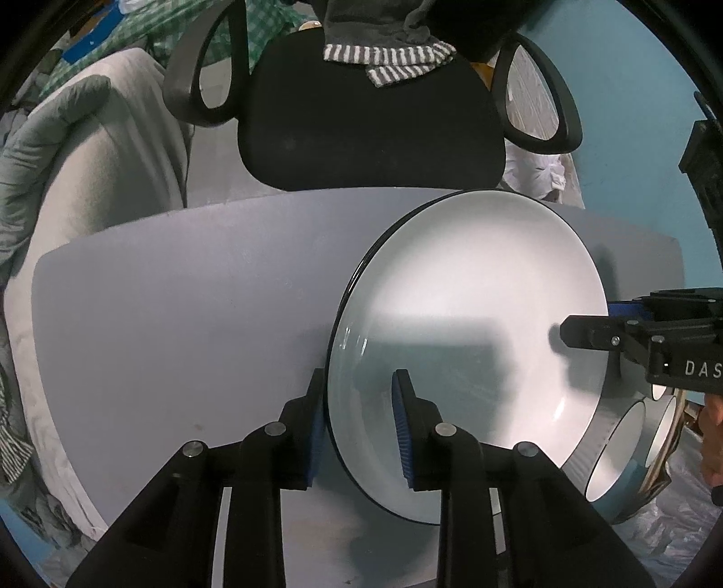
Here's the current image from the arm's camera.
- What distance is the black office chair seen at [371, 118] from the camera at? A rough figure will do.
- 0.37 metres
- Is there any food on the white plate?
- No, it's empty.
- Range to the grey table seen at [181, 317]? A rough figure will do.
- 0.14 metres
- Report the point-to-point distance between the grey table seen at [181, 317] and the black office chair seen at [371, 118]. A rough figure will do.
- 0.40 metres
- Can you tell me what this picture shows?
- A black gripper holds the edge of a large white plate with a dark rim over a grey table, with another black gripper at the right and a black chair behind the table.
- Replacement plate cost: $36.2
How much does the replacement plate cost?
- $36.2
